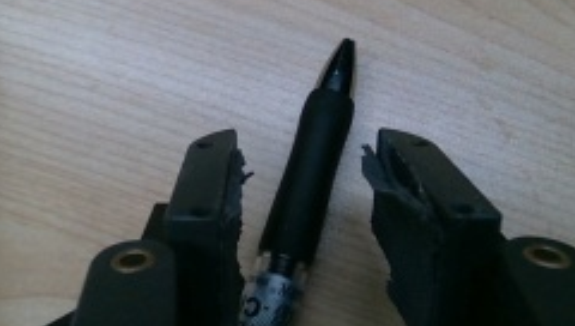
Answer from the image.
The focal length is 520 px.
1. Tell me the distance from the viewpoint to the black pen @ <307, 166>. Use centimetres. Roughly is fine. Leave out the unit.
12
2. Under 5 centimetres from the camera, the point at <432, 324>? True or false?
false
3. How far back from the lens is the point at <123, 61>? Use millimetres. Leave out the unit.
132
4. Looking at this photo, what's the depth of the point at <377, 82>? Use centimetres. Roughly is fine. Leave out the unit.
13
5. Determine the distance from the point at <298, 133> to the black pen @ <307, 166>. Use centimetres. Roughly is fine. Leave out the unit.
1
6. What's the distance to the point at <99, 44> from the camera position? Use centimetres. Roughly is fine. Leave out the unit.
13
